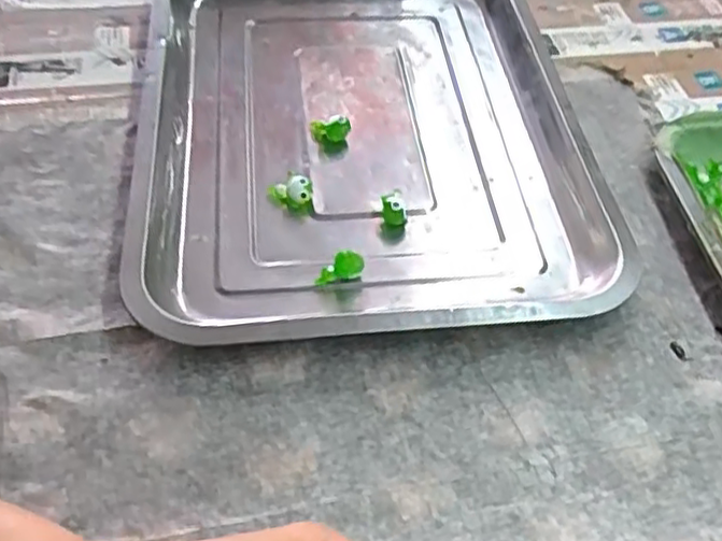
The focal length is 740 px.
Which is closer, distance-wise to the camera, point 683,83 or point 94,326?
point 94,326

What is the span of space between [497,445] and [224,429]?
12.4 cm

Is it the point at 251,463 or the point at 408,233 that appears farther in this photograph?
the point at 408,233

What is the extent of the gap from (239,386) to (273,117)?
0.205 m

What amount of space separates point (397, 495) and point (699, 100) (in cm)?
36.6

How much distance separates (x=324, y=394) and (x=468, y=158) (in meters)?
0.185

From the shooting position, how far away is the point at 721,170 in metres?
0.453

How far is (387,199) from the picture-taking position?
41.7cm

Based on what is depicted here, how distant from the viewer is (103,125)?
0.462 metres

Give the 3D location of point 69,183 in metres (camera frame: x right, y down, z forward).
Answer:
(-0.165, -0.049, 0.425)

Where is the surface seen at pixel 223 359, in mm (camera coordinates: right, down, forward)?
(-66, 43, 359)

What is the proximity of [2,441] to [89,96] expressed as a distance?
247 millimetres

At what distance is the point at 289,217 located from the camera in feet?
1.404

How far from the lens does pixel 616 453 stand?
0.336m

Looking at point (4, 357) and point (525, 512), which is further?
point (4, 357)

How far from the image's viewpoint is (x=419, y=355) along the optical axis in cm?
36.7

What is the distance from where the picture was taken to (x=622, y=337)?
37.8 cm

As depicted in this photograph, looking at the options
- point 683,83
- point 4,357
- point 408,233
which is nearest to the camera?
point 4,357

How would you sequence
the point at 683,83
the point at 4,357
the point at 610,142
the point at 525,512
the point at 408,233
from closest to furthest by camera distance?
the point at 525,512 → the point at 4,357 → the point at 408,233 → the point at 610,142 → the point at 683,83

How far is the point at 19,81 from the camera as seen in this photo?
489 millimetres

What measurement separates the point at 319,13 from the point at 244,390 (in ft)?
1.045

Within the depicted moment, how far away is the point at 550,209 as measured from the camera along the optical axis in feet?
1.403

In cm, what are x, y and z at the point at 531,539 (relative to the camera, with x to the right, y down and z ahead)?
(7.1, 11.2, 30.8)
